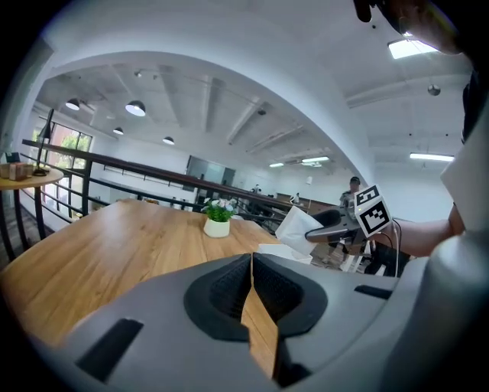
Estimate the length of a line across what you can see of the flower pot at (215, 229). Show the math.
Real span ≈ 12.6 cm
Opposite edges: (204, 227), (229, 230)
Apparent span = √((229 - 204)² + (230 - 227)²) = 25 px
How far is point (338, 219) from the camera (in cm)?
22.9
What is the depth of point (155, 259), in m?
0.262
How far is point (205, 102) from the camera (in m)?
3.331
